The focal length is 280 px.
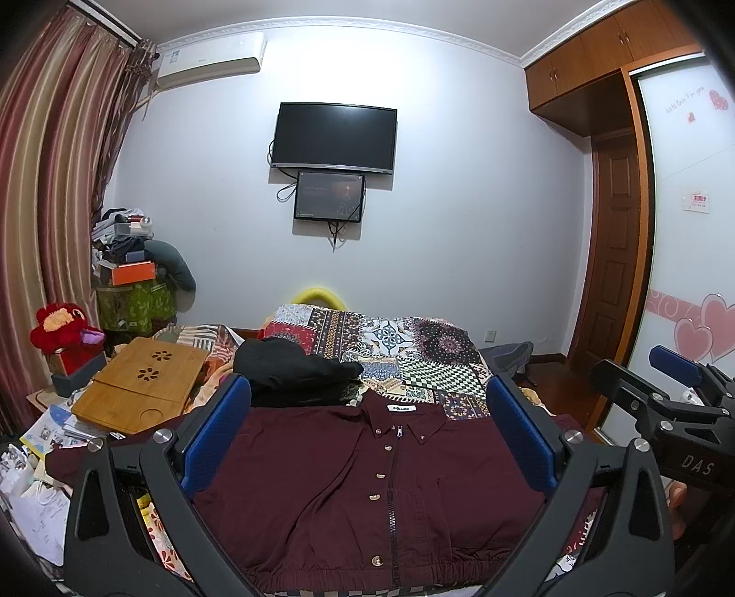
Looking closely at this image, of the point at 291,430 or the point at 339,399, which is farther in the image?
the point at 339,399

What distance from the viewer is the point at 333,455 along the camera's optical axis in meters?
0.404

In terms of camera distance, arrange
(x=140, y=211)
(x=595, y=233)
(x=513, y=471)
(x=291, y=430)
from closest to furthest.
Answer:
(x=513, y=471)
(x=291, y=430)
(x=140, y=211)
(x=595, y=233)

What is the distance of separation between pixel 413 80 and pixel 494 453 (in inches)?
79.93

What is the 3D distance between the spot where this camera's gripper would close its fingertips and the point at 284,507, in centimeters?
27.2

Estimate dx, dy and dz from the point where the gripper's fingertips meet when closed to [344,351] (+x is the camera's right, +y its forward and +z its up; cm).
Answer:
(-7.6, 72.5, -13.5)

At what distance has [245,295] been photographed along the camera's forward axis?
1706 millimetres

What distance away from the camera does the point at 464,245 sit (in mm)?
1773

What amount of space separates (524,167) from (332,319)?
69.53 inches

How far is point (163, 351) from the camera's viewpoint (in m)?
0.799

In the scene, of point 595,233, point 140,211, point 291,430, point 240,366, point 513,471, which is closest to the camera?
point 513,471

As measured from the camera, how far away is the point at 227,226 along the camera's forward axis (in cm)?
159.0

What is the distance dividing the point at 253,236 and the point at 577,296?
100.17 inches

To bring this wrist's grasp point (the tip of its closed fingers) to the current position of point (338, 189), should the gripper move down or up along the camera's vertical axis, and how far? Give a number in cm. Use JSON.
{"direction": "up", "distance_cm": 65.1}

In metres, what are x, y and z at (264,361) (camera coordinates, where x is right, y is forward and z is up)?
(-0.221, 0.559, -0.138)

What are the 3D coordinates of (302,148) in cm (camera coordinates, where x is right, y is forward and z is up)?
(-39.3, 147.5, 87.5)

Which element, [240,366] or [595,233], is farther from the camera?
[595,233]

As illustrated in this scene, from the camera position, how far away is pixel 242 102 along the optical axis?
1.400m

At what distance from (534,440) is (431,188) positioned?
1.789 m

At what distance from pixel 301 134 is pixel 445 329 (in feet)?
4.463

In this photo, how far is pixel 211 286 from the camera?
5.462ft

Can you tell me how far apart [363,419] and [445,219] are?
4.907 ft

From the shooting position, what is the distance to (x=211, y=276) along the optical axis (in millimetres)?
1649

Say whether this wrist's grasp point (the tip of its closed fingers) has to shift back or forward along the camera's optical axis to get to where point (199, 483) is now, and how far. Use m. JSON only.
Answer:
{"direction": "back", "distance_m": 0.071}

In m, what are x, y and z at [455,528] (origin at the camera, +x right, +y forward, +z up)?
(0.095, 0.218, -0.253)

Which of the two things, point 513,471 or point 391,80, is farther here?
point 391,80

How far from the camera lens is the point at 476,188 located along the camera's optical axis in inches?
66.45
